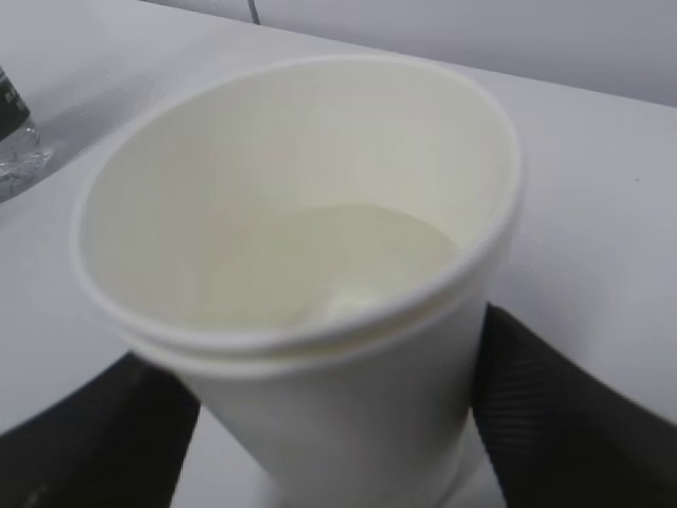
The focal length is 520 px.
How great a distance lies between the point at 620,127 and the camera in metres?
0.225

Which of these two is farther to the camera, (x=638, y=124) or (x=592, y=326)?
(x=638, y=124)

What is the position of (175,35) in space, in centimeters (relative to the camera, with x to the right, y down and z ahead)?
(-12.8, -15.4, 40.4)

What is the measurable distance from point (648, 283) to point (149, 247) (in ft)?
0.495

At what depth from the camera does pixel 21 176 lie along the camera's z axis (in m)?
0.278

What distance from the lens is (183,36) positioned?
399 millimetres

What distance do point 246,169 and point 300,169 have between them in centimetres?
1.3

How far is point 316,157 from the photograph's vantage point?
0.121 m

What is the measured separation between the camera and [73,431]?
7.4cm

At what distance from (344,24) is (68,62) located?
22.2 centimetres

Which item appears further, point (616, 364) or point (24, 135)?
point (24, 135)

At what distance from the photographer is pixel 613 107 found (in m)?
0.236

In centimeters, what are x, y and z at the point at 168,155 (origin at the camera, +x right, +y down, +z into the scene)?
(-3.4, -1.6, 10.3)

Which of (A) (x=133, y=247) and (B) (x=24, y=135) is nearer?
(A) (x=133, y=247)

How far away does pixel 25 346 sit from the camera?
0.648 feet

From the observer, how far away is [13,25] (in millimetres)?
506

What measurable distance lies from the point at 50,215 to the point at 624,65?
287mm
